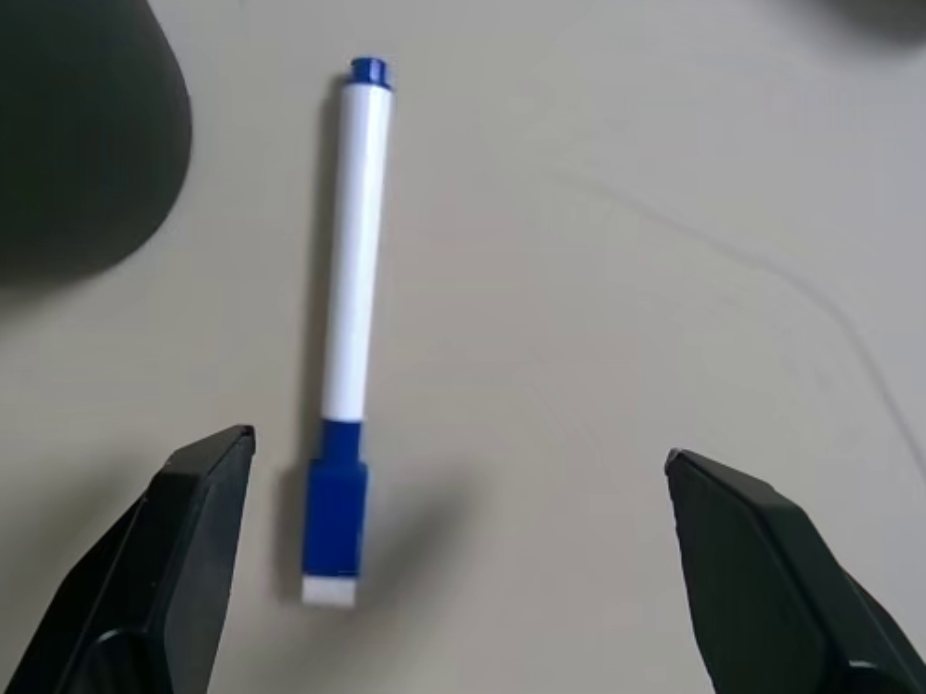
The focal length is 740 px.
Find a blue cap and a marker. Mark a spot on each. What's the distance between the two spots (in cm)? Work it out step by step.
Blue cap: pixel (370, 69), depth ≈ 14.1 cm
Marker: pixel (336, 480), depth ≈ 15.4 cm
Offset in the image plane ≈ 8.0 cm
Depth offset = 15.4 − 14.1 = 1.3 cm
Distance = √(offset in the image plane² + depth offset²) = √(8.0² + 1.3²) = 8.1 cm
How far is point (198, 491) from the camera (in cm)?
9.5
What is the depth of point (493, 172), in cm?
15.4
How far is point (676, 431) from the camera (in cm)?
16.7
